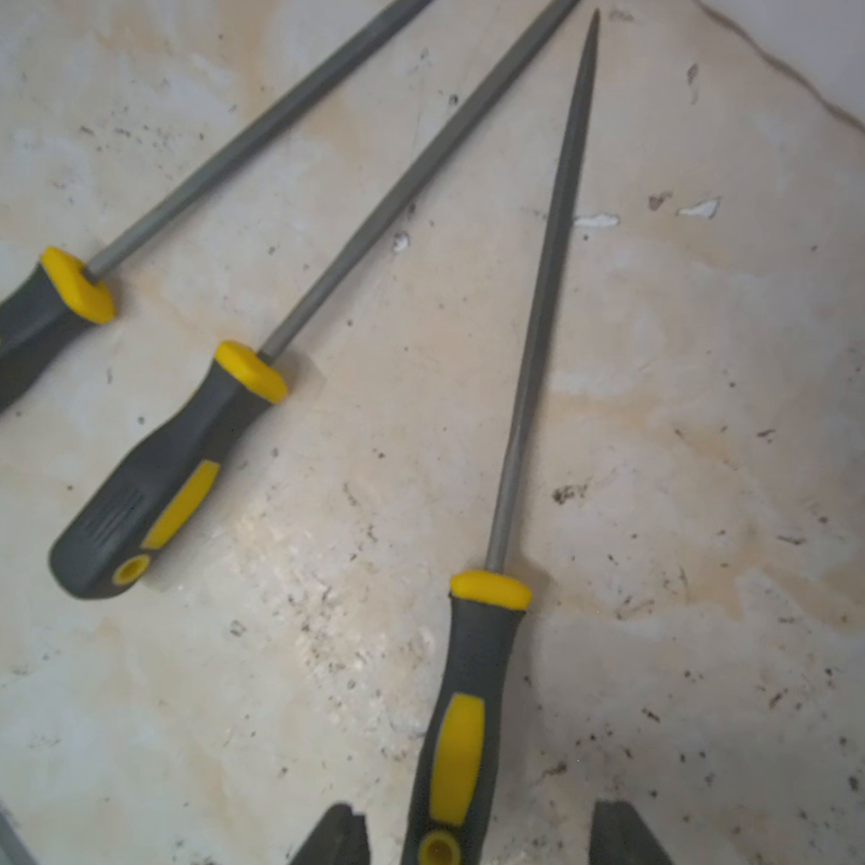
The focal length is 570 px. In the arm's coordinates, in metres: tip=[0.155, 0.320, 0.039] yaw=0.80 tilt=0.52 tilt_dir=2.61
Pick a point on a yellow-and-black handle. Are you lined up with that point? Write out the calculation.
Yellow-and-black handle: at (161, 482)
Where the gripper would land: (497, 768)
Gap right in the image ≈ -0.069 m
Gap up in the image ≈ 0.051 m
Image right, in the arm's axes = (cos(yaw), sin(yaw)) = (cos(0.80), sin(0.80)) = (0.697, 0.717)
Image up, in the arm's axes = (-sin(yaw), cos(yaw)) = (-0.717, 0.697)
Move = gap right × image right + gap up × image up = -0.069 × (0.697, 0.717) + 0.051 × (-0.717, 0.697) = (-0.085, -0.014) m
New position = tip + move = (0.155, 0.320) + (-0.085, -0.014) = (0.070, 0.306) m
Length of the move = √((-0.085)² + (-0.014)²) = 0.086 m
Lined up (within 0.02 m)? 0.086 ≥ 0.02, so no
